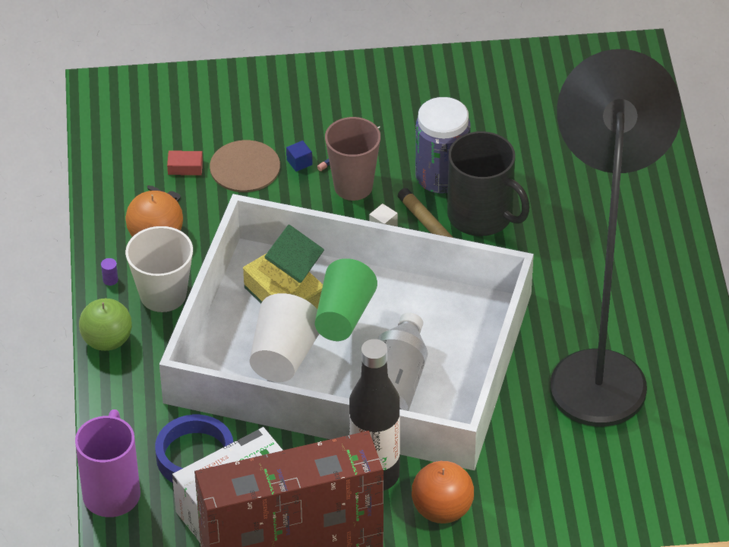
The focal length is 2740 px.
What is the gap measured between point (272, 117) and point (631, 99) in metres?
0.703

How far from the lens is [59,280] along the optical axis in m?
4.489

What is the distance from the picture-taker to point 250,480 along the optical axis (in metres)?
3.104

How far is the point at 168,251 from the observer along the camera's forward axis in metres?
3.518

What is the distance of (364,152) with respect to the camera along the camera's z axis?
3643mm

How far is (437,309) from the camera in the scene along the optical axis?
3506mm

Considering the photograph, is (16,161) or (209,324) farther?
(16,161)

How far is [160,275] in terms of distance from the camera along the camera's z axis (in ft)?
11.285

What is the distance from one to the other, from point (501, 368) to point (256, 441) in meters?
0.333

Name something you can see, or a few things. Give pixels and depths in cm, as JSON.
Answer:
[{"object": "block", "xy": [184, 162], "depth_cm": 366.4}, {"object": "cup", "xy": [352, 156], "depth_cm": 356.4}]

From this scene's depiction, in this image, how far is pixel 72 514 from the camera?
164.03 inches

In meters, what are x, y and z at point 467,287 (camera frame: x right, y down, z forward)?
(0.133, 0.018, 3.531)

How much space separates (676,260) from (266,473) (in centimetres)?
73.0

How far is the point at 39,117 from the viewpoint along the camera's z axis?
4.746 m

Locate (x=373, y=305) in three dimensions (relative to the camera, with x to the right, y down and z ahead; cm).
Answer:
(1.2, 4.0, 351.2)

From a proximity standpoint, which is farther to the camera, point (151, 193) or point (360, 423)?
point (151, 193)

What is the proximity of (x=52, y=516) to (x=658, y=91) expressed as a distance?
4.488 ft
